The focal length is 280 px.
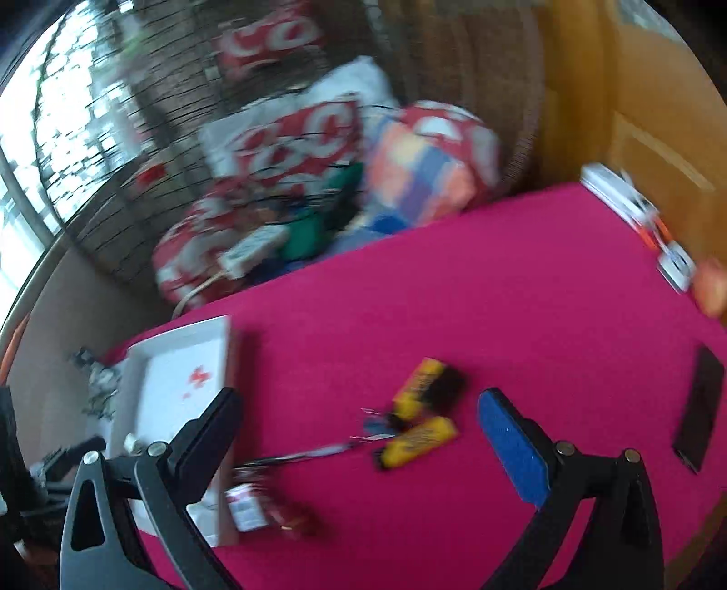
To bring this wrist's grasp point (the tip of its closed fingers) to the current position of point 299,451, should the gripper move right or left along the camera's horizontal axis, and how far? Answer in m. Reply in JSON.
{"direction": "left", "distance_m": 0.066}

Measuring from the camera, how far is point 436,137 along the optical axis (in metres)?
0.38

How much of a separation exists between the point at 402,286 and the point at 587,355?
0.804 ft

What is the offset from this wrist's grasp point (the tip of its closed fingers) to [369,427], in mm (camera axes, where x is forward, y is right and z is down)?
(126, 7, 82)

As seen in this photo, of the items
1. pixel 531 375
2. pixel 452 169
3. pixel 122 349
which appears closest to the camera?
pixel 531 375

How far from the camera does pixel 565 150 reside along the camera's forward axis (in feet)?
1.34

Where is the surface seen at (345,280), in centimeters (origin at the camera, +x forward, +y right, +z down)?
(38.8, -2.1, -3.6)

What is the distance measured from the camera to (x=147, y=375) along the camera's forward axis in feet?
1.26

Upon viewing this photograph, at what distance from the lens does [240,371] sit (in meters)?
0.34

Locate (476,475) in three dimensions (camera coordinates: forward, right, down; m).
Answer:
(0.205, 0.106, 0.154)

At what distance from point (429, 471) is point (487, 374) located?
0.370ft

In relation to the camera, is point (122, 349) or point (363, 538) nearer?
point (363, 538)

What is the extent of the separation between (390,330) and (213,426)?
0.26 metres

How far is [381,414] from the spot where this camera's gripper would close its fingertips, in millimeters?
157

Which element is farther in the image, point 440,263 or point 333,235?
point 333,235

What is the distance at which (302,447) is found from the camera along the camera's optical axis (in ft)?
0.87

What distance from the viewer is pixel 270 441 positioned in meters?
0.28

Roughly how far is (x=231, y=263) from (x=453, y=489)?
0.45 m

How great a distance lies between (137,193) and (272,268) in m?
0.46

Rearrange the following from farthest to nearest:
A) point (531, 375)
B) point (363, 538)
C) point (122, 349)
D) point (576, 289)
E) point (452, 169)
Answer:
point (122, 349)
point (452, 169)
point (576, 289)
point (531, 375)
point (363, 538)

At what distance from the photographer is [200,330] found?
37.4cm

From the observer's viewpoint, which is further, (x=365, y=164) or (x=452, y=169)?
(x=365, y=164)

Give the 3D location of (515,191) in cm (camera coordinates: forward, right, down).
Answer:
(39.7, 26.5, -19.7)

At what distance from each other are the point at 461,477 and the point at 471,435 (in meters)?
0.04

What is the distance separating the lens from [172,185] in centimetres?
60.2

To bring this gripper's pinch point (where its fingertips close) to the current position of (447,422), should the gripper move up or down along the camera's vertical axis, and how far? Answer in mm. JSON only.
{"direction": "down", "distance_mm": 70}

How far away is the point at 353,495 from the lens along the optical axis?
0.22 m
